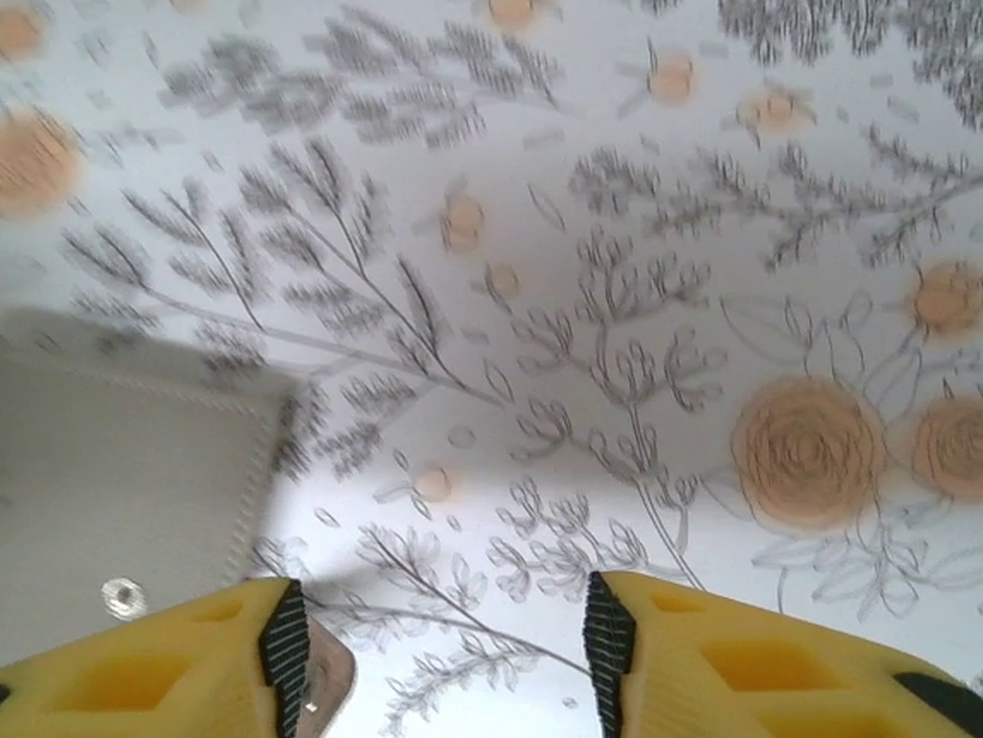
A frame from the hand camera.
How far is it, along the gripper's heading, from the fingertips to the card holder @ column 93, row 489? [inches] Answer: 2.5 in
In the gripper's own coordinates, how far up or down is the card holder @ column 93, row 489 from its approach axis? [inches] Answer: down: 1.1 in
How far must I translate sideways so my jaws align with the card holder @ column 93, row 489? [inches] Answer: left: 3.4 in
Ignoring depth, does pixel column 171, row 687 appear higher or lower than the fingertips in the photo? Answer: lower
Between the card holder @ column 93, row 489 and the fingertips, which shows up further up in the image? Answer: the card holder @ column 93, row 489
